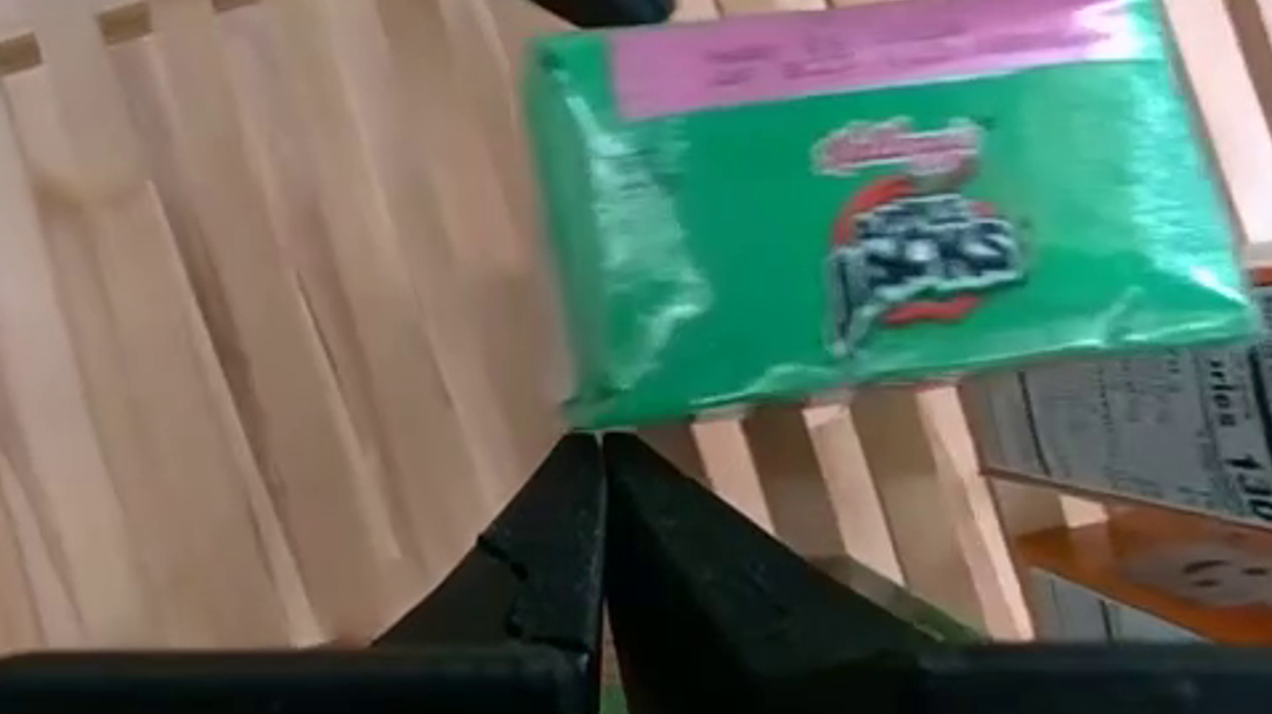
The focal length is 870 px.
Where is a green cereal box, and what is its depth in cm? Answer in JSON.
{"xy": [885, 195], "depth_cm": 9.9}
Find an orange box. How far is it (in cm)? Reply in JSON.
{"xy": [1156, 574], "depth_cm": 16.7}
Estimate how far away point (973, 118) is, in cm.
10.1
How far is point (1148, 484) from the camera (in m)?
0.144
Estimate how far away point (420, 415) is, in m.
0.203
